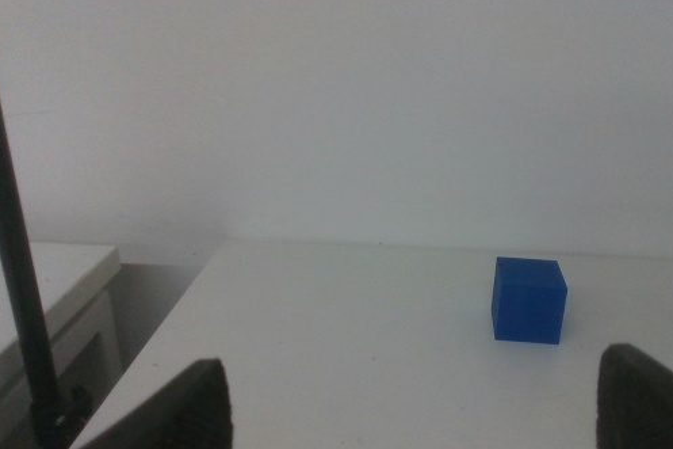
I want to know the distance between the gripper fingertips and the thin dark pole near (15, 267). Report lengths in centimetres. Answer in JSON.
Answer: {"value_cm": 42.3}
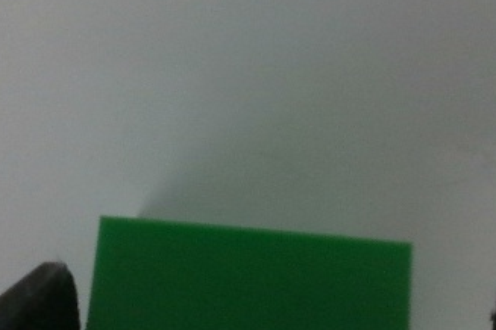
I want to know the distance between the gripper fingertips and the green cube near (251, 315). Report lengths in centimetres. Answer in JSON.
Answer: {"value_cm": 1.4}
